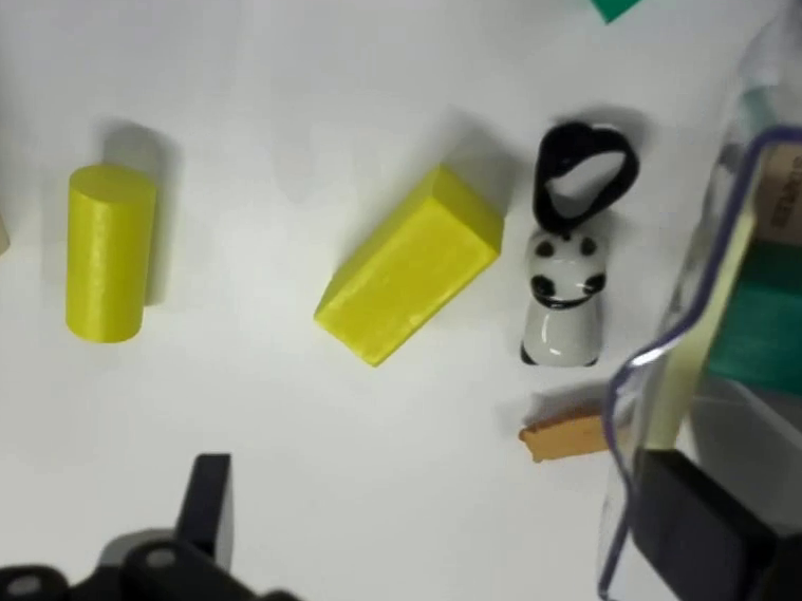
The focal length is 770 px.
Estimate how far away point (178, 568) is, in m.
0.113
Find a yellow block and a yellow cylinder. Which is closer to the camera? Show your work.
Yellow block: pixel (410, 267), depth ~ 24.9 cm
Yellow cylinder: pixel (109, 254), depth ~ 27.9 cm
Depths: 24.9 < 27.9
Closer to the camera: yellow block
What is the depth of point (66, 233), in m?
0.313
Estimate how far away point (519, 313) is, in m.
0.282
